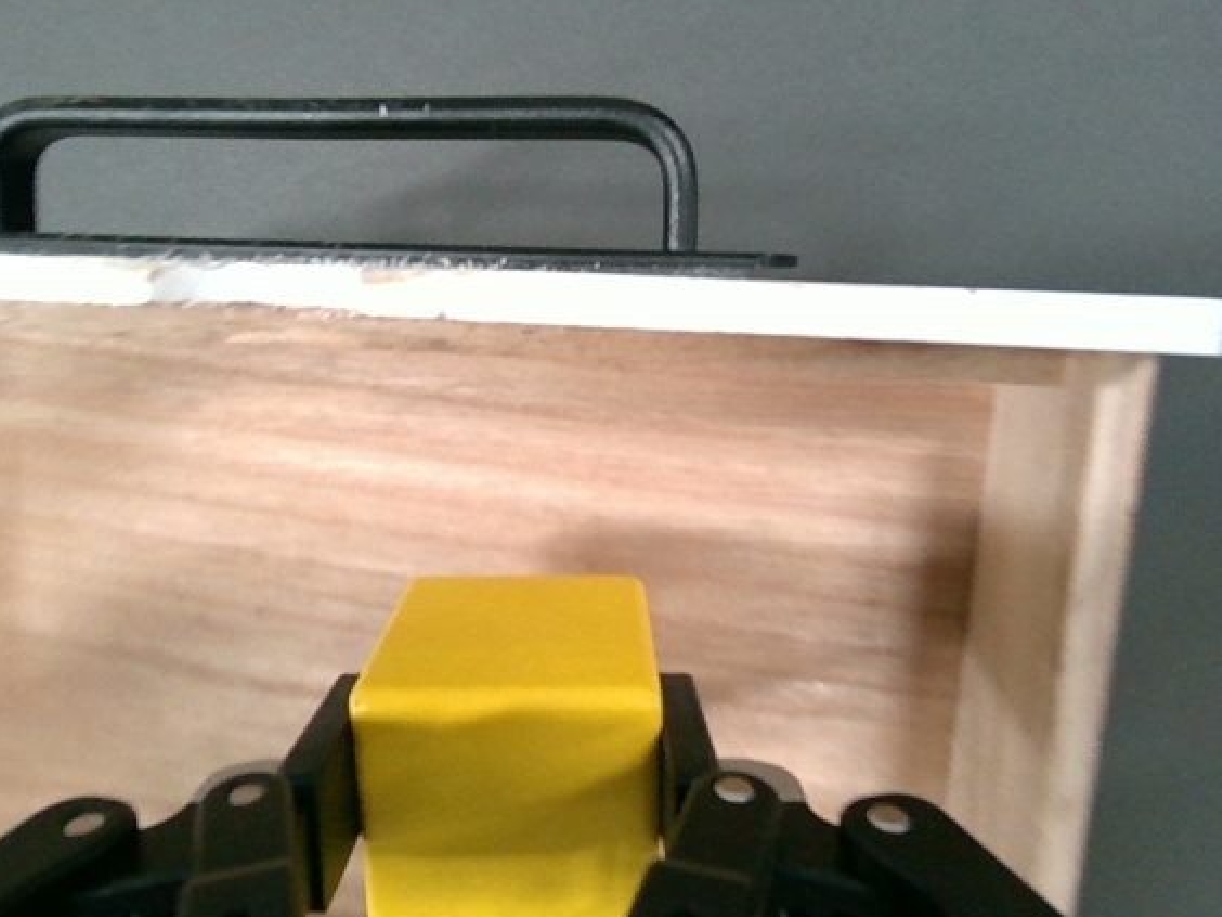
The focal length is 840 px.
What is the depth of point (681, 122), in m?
0.291
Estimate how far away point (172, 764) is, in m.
0.243
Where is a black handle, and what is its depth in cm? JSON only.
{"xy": [9, 148], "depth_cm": 18.6}
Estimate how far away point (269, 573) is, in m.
0.228
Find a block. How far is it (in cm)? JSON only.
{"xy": [505, 705], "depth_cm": 13.2}
